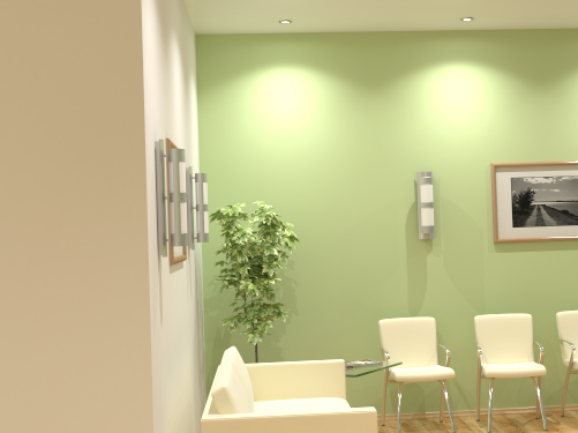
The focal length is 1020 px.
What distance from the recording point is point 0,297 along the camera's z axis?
15.2 ft

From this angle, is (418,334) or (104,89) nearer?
(104,89)

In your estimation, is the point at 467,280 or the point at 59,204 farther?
the point at 467,280

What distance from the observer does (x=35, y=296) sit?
463 centimetres

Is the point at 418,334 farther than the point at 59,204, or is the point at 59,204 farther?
the point at 418,334

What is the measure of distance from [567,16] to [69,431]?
5.60 metres

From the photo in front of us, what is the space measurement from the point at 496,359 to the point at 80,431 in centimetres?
472

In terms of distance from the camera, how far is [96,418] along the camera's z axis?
463 centimetres

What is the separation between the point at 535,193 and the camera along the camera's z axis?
8824 mm

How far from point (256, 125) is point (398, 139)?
123 cm

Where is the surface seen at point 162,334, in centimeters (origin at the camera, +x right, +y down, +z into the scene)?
(-63, 58, 514)

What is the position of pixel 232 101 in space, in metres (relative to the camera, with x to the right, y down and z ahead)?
(-0.48, -0.99, 8.77)

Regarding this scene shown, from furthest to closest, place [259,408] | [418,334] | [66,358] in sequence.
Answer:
[418,334], [259,408], [66,358]

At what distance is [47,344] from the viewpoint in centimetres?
463

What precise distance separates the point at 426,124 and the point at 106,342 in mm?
4829

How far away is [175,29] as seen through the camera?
664cm

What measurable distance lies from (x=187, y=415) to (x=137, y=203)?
2.37 meters

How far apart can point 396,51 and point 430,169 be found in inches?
41.9

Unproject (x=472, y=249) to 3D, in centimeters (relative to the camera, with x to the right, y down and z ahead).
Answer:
(159, 29, 881)

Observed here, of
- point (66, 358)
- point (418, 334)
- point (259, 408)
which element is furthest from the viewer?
point (418, 334)

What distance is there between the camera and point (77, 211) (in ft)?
15.2

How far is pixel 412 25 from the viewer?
8.61m

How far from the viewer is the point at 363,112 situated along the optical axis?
8798 millimetres
